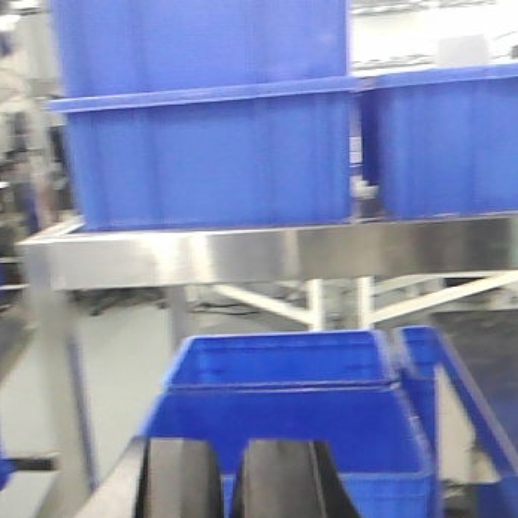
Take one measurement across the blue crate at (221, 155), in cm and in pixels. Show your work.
True span ~ 31.9 cm
Edge pixels: (70, 163), (348, 149)
Apparent span = sqrt((348 - 70)**2 + (163 - 149)**2) = 278 px
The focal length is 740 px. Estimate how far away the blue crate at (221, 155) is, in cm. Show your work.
Depth = focal length * true span / apparent span = 740 * 31.9 / 278 = 84.9 cm
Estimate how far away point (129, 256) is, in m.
0.84
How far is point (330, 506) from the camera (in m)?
0.09
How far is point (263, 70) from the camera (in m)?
0.81
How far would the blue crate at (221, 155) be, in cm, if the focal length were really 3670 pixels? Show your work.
Depth = focal length * true span / apparent span = 3670 * 31.9 / 278 = 421.1 cm
